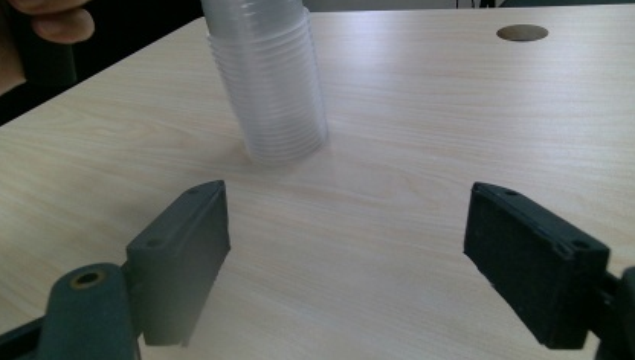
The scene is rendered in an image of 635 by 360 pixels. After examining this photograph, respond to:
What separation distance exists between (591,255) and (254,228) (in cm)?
18.0

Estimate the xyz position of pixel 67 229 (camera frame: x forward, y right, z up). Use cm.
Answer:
(24.6, -18.6, -3.7)

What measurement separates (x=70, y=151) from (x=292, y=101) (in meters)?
0.254

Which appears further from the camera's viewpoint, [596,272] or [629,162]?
[629,162]

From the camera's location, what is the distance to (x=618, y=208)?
0.598ft

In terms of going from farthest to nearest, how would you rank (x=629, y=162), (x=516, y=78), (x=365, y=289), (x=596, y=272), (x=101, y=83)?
(x=101, y=83) > (x=516, y=78) > (x=629, y=162) > (x=365, y=289) > (x=596, y=272)

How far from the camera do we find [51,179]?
0.300 m

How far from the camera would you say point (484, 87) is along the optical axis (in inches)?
11.53

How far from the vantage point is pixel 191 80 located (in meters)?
0.413

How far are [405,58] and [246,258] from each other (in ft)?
0.912

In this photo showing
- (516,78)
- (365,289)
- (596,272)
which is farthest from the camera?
(516,78)

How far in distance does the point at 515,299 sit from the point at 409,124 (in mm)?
207

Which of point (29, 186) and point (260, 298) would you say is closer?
point (260, 298)

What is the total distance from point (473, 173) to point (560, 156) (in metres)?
0.058

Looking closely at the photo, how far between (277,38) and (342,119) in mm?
107

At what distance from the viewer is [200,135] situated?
1.028 ft

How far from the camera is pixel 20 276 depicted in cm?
21.9

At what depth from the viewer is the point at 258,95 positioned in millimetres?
222

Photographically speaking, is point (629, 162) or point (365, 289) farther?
point (629, 162)

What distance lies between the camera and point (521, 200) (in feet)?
0.276

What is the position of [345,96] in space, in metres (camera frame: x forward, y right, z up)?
(0.321, 0.027, 0.081)

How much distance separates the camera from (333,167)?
24.8 cm

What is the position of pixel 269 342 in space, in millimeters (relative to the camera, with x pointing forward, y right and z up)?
(160, -23, -79)
